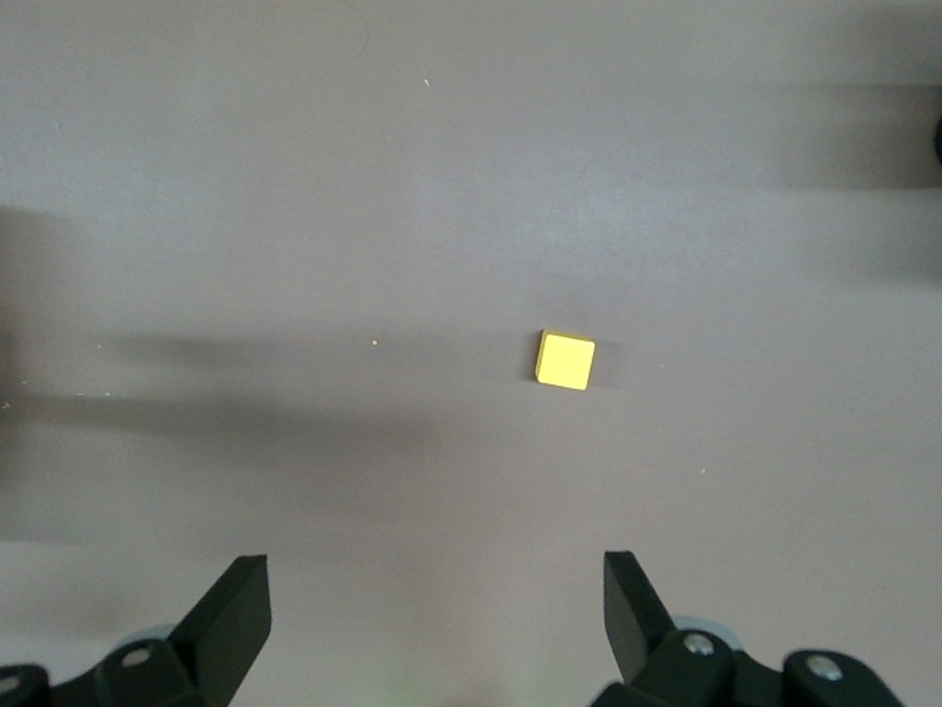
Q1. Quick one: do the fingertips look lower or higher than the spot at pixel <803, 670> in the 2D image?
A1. Higher

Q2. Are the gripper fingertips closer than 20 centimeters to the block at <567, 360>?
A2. No

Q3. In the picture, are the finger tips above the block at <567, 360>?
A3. No

